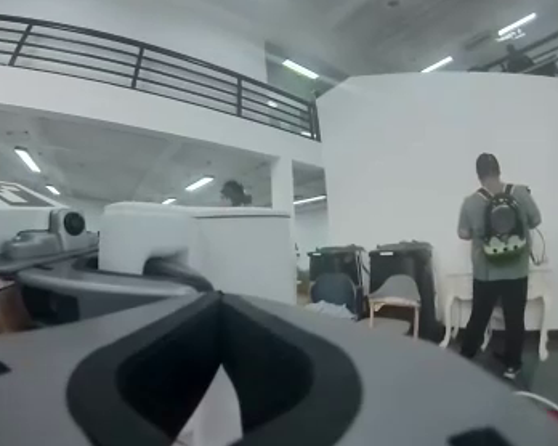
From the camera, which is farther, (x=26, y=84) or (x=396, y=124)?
(x=396, y=124)

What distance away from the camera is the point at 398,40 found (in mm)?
3903

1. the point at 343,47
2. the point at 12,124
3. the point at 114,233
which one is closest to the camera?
the point at 114,233

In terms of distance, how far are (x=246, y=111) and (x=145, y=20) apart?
2.01 m

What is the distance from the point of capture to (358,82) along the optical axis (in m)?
2.99

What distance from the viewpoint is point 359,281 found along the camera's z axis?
2176 mm

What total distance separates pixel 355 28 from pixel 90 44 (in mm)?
4453

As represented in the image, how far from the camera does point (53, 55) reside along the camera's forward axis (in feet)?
5.30

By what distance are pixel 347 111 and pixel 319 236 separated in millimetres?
2048

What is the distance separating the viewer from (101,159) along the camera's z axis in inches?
124.77

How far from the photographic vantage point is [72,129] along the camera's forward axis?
2.36 metres

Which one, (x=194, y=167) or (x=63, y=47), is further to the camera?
(x=194, y=167)

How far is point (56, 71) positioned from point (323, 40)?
14.579ft

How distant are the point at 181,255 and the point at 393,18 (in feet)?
17.88

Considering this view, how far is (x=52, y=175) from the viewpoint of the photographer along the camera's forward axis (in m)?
3.43

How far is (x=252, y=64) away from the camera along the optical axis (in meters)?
3.28

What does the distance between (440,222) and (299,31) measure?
3.86 metres

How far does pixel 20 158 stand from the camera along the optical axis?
103.24 inches

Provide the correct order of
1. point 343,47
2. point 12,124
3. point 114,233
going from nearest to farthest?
point 114,233 < point 12,124 < point 343,47

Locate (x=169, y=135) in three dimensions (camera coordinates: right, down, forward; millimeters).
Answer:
(-1163, -918, 2285)

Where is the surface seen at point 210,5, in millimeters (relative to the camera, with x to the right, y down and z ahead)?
(-996, -3542, 2882)

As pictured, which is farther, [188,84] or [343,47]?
[343,47]

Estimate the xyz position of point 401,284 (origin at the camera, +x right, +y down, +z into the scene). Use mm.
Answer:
(897, 464, 1752)
